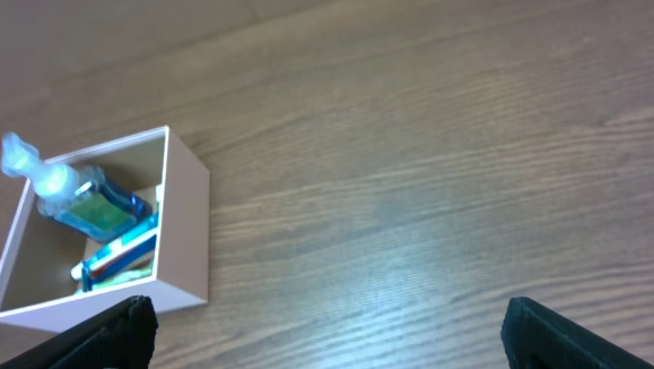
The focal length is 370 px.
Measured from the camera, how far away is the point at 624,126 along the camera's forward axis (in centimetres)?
42.2

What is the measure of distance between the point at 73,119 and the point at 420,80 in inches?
23.61

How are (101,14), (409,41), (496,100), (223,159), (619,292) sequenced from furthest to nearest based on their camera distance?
(101,14) → (409,41) → (223,159) → (496,100) → (619,292)

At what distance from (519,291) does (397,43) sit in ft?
1.29

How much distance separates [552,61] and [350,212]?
1.117 ft

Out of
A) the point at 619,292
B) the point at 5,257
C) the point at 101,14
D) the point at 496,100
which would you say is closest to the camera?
the point at 619,292

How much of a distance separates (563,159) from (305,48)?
1.344ft

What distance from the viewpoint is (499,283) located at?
0.37m

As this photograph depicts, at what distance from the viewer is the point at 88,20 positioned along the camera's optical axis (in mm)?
625

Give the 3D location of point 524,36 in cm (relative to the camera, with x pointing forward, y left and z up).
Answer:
(52.1, -28.1, 21.0)

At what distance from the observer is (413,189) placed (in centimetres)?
43.8

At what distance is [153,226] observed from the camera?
45.1cm

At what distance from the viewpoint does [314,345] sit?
1.229 ft

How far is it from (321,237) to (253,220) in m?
0.09

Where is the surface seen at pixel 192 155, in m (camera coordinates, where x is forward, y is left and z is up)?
(0.474, 0.175, 0.037)

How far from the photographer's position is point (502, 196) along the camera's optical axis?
41.2 centimetres

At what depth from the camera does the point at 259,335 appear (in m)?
0.39

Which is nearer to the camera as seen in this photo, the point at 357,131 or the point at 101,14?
the point at 357,131

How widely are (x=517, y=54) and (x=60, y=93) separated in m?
0.80

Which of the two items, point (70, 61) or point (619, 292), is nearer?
point (619, 292)

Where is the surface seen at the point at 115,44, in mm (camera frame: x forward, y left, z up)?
(670, 392, 259)

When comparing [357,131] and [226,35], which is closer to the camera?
[357,131]

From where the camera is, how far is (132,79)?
0.67 metres
